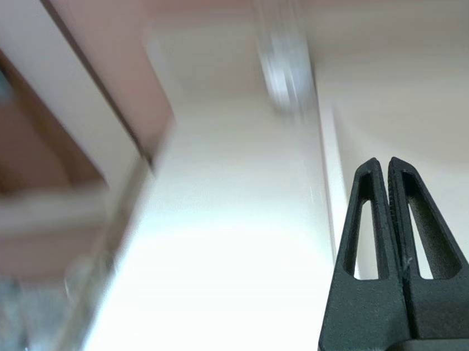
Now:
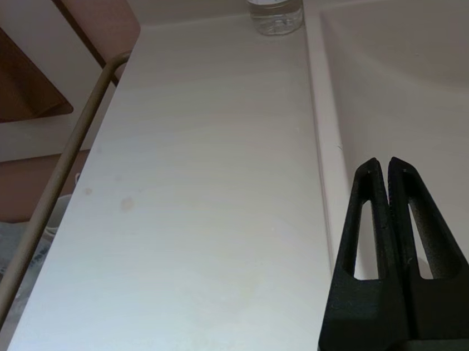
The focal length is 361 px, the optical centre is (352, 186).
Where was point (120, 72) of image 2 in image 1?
[153, 151]
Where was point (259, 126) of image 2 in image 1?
[277, 207]
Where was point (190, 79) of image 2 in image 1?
[216, 161]
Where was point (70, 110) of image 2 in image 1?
[101, 178]
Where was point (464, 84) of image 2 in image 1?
[461, 162]
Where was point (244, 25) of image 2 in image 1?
[263, 109]
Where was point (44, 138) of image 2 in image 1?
[74, 203]
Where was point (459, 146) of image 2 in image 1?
[457, 221]
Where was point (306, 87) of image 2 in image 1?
[319, 169]
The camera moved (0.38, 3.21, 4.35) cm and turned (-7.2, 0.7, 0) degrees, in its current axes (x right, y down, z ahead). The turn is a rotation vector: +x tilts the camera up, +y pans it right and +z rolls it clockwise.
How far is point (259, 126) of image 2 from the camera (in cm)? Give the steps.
Same point in image 1: (277, 207)
Lens distortion: small
Without the rotation = (277, 207) rotated by (7.2, -0.7, 0) degrees = (272, 162)
Parallax in y = 162 - 126 = 36 px
Pixels from centre = 162 - 186 = -24 px
Depth = (focal length * move down - pixels from centre * move ahead) / parallax = (361 * 3.21 - (-24) * 4.35) / 36 = (1158.81 - (-104.4)) / 36 = 1263.21 / 36 = 35.1 cm
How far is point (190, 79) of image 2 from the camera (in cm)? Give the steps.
Same point in image 1: (216, 161)
Lens distortion: small
Without the rotation = (216, 161) rotated by (7.2, -0.7, 0) degrees = (209, 115)
Parallax in y = 115 - 79 = 36 px
Pixels from centre = 115 - 186 = -71 px
Depth = (focal length * move down - pixels from centre * move ahead) / parallax = (361 * 3.21 - (-71) * 4.35) / 36 = (1158.81 - (-308.85)) / 36 = 1467.66 / 36 = 40.8 cm
